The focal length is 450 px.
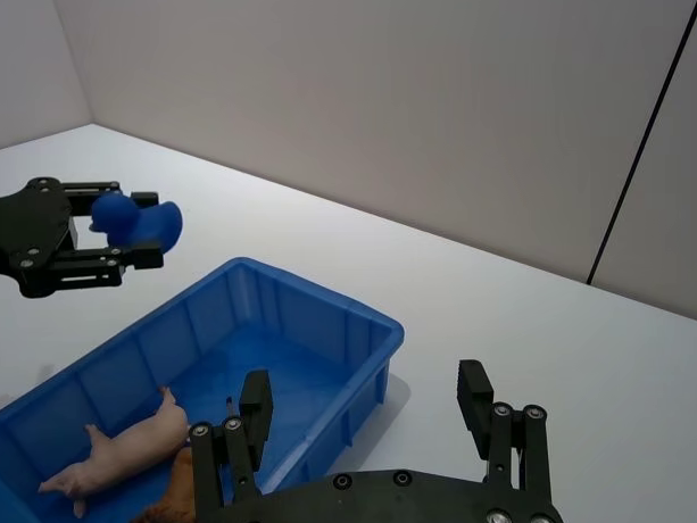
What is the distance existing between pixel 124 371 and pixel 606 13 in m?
0.493

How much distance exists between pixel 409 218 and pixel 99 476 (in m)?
0.450

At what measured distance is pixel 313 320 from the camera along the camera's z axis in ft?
1.286

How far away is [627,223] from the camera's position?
45.1 centimetres

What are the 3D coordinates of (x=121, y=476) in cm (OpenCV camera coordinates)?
(-15.2, 14.4, 29.6)

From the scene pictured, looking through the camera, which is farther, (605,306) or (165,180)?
(165,180)

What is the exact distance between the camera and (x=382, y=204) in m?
0.625

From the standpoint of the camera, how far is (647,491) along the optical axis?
1.009ft

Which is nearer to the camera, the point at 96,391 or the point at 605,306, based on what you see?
the point at 96,391

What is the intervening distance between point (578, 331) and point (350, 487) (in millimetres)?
400

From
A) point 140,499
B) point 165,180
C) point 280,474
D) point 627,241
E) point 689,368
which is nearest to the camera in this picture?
point 280,474

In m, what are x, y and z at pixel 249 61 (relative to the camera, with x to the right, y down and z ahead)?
(-0.140, -0.283, 0.634)

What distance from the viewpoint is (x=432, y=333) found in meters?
0.438

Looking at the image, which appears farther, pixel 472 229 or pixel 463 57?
pixel 472 229

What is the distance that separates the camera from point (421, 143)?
21.55 inches

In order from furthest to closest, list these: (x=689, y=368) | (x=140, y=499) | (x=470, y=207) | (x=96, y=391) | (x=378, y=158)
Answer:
1. (x=378, y=158)
2. (x=470, y=207)
3. (x=689, y=368)
4. (x=96, y=391)
5. (x=140, y=499)

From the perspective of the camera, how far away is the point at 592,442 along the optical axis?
339mm

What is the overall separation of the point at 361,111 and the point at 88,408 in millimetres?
441

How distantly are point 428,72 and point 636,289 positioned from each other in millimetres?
329

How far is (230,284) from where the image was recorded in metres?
0.412

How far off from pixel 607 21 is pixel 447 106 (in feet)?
0.554

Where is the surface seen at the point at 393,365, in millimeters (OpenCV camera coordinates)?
(41, 94, 403)

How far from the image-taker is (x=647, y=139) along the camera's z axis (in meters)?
0.407
